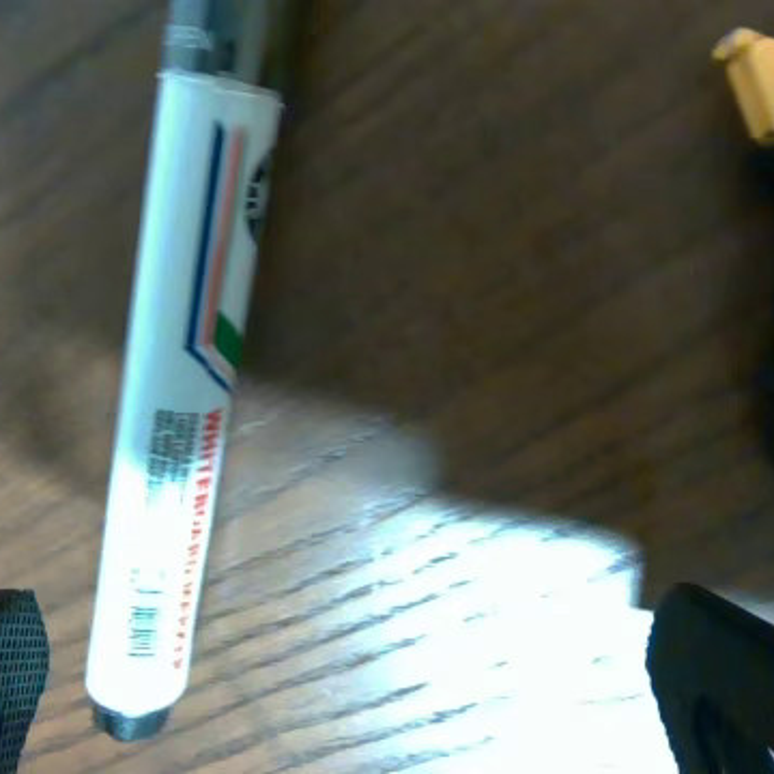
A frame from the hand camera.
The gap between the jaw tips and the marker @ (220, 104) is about 7.0 cm.
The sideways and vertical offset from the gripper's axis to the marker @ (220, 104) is 1.4 cm left and 6.7 cm up.
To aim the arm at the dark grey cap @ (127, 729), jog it 3.3 cm left and 2.4 cm down.
